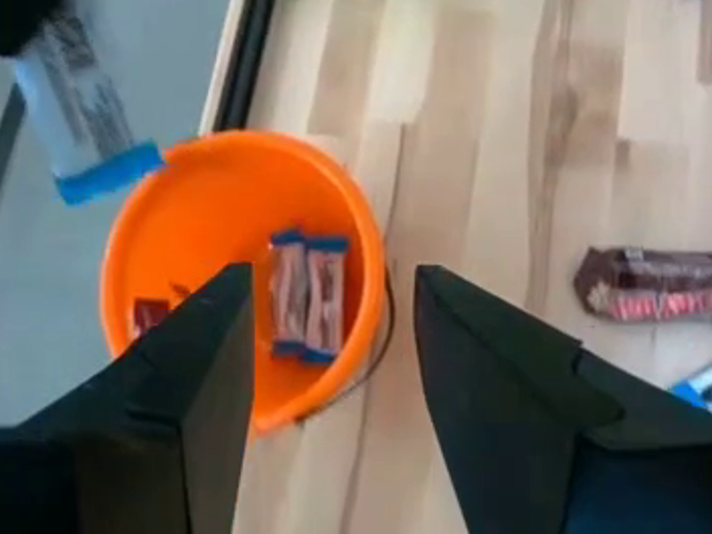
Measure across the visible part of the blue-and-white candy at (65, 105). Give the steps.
Real size ≈ 2.5 cm
Endpoints: (32, 122), (112, 82)
Size in the image = √((112 − 32)² + (122 − 82)²) = 89 px
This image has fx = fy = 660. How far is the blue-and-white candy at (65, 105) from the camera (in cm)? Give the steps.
Distance from the camera = focal length × real size / size in the image = 660 × 2.5 / 89 = 18.5 cm
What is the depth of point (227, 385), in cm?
7.6
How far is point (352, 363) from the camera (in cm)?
32.8
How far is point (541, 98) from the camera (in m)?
0.462
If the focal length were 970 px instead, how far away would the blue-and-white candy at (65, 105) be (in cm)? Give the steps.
Distance from the camera = focal length × real size / size in the image = 970 × 2.5 / 89 = 27.2 cm
